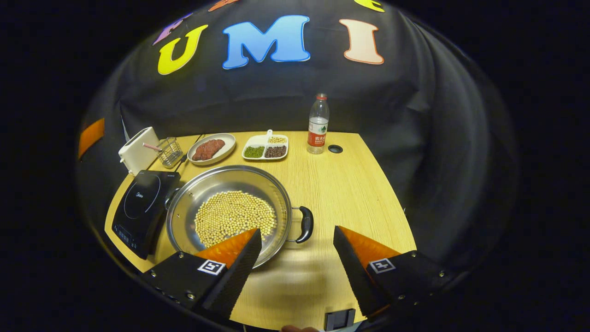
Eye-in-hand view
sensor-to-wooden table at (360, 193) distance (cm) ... 35.8
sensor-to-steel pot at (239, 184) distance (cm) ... 35.7
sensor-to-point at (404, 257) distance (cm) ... 6.2
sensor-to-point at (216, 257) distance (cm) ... 7.9
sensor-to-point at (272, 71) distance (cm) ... 43.5
